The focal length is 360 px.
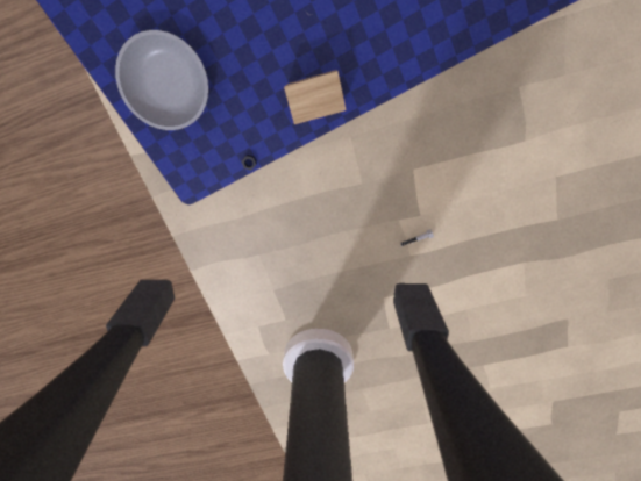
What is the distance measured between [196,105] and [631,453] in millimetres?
776

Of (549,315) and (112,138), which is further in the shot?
(112,138)

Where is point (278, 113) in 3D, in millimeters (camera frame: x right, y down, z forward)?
(-40, -119, 337)

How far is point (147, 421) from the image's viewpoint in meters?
1.457

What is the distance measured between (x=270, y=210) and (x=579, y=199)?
12.59 inches

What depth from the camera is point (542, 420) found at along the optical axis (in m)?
0.533

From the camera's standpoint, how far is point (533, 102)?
338 millimetres

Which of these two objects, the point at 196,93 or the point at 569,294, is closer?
the point at 196,93

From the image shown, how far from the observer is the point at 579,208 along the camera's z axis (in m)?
0.385

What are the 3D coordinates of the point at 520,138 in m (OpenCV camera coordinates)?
(0.191, -0.097, 0.352)

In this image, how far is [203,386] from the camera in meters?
1.368

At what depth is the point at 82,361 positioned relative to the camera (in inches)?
3.01

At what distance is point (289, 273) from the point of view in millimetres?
419

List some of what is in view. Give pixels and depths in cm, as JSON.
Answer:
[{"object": "bolt", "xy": [418, 238], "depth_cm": 39.1}, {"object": "bowl", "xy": [162, 79], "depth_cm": 31.9}, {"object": "nut", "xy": [247, 166], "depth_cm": 35.4}, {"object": "block", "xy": [315, 97], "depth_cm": 29.7}]

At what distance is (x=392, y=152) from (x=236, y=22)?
18.1cm

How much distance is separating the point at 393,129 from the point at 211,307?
293 millimetres

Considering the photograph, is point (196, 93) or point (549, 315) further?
point (549, 315)

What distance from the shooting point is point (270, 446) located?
60.25 inches
